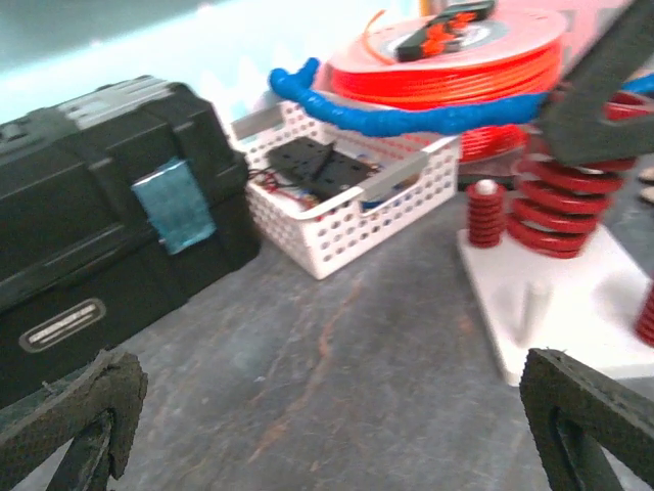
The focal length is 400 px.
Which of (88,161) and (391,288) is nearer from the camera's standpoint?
(88,161)

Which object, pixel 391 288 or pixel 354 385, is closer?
pixel 354 385

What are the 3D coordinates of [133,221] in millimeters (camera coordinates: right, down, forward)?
(-165, -24, 326)

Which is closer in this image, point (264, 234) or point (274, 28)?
point (264, 234)

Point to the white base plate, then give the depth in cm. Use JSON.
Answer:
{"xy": [582, 308], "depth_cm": 28.6}

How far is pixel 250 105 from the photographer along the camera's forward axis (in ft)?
1.94

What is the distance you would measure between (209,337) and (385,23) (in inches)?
24.37

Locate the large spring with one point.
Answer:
(564, 199)

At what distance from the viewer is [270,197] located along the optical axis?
37.3 cm

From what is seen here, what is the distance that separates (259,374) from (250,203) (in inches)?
7.54

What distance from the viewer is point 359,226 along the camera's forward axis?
38.9 centimetres

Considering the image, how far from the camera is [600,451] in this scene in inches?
3.17

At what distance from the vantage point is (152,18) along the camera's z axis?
470 millimetres

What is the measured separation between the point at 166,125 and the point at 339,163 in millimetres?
248

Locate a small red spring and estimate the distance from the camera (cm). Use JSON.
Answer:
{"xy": [485, 214], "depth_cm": 33.8}

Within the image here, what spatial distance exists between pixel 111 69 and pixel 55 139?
210 millimetres

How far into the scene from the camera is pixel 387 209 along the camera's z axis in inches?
15.82

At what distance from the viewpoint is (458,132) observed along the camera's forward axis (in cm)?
39.3

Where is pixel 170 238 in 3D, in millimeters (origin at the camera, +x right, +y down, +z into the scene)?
(-144, -10, 351)

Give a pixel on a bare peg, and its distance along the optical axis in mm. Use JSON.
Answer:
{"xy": [530, 305], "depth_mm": 252}

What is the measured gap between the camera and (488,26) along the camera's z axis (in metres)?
0.57
